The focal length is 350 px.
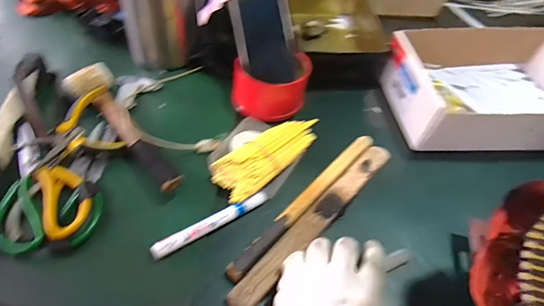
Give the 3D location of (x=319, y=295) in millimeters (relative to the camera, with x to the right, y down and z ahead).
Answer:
(39, 125, 322)

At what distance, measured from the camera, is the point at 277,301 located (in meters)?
0.334

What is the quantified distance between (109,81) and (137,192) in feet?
0.673

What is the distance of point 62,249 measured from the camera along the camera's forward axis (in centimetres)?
36.6

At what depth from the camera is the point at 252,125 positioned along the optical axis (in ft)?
1.657

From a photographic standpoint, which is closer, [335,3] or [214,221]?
[214,221]

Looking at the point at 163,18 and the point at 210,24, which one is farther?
the point at 210,24

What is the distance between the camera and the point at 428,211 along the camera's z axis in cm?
46.5

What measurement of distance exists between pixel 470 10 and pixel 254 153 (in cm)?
61.0

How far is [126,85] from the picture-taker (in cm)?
52.9

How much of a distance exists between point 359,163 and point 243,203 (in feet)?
0.525

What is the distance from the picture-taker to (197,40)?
57.4 centimetres

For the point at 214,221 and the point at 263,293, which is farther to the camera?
the point at 214,221

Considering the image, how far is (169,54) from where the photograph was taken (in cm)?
56.0

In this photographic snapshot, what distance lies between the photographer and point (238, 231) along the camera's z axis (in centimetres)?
42.4

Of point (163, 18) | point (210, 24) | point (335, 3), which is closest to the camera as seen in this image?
point (163, 18)

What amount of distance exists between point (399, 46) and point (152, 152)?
0.382 metres

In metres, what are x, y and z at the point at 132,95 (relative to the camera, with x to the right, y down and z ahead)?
(-0.218, -0.090, 0.519)

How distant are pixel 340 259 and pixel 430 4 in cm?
63.9

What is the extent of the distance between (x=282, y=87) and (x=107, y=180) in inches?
10.78

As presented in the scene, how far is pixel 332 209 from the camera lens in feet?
1.377

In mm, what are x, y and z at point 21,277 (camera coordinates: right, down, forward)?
(-267, 134, 340)

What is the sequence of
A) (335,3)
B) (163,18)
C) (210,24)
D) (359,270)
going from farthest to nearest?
(335,3)
(210,24)
(163,18)
(359,270)
